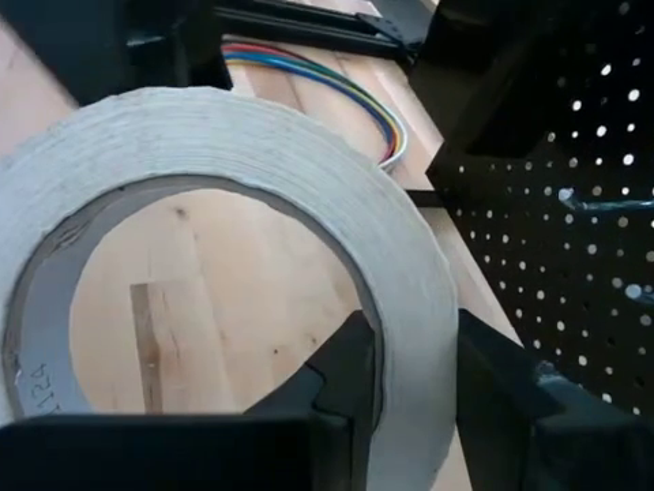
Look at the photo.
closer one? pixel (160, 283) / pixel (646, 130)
Pixel (646, 130)
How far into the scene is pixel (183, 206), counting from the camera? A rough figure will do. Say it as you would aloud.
Thirty-three centimetres
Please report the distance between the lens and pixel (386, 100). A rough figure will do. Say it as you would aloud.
Fifty-three centimetres
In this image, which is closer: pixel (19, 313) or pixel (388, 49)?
Pixel (19, 313)
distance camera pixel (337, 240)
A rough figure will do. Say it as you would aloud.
Nine centimetres
